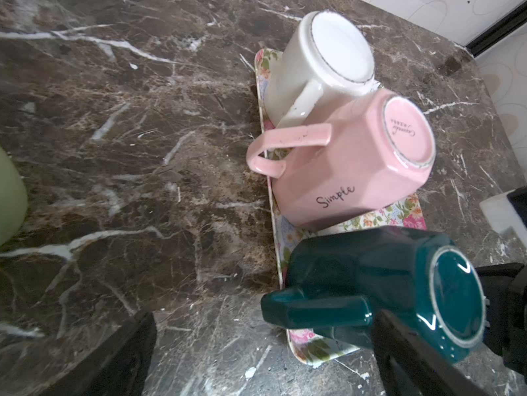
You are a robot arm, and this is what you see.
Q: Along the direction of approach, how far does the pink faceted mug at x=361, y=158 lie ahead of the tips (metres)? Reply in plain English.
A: Around 0.073 metres forward.
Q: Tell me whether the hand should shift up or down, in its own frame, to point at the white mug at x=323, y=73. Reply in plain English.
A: In the gripper's own frame, pointing straight at the white mug at x=323, y=73 requires the gripper to move up.
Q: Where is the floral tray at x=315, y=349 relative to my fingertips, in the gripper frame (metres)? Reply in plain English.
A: Move the gripper 0.046 metres right, 0.106 metres down and 0.054 metres forward.
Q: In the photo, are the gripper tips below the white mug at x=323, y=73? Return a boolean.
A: True.
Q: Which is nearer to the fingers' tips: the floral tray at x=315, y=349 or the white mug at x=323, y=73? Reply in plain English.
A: That would be the floral tray.
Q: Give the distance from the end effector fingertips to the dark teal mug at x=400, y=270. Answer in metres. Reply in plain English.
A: I'd put it at 0.081 metres.
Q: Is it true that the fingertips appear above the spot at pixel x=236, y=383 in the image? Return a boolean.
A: True.
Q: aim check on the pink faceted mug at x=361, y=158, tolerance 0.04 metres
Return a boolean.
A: false
